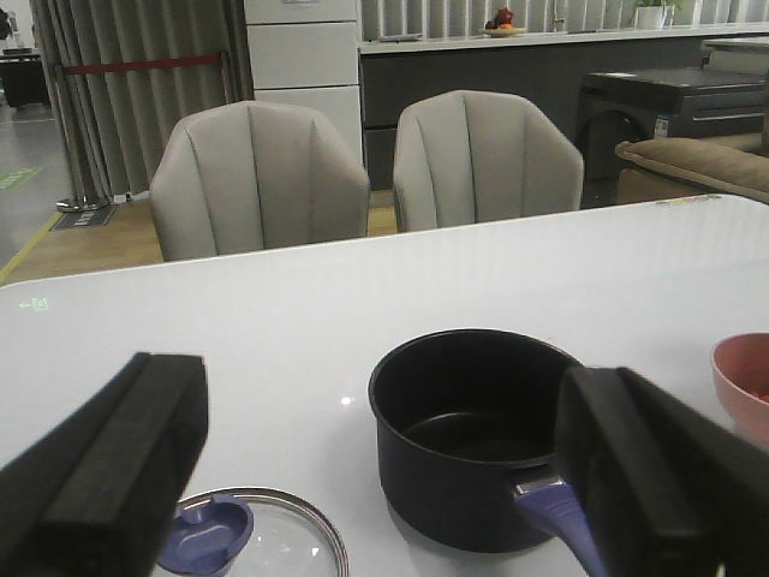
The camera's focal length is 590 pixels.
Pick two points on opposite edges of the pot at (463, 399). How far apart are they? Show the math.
Actual size ≈ 17.1 cm
Opposite edges: (468, 329), (494, 552)
Size in pixels = √((494 - 468)² + (552 - 329)²) = 225 px
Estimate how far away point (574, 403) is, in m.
0.107
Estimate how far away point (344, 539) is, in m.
0.422
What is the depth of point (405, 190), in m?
1.276
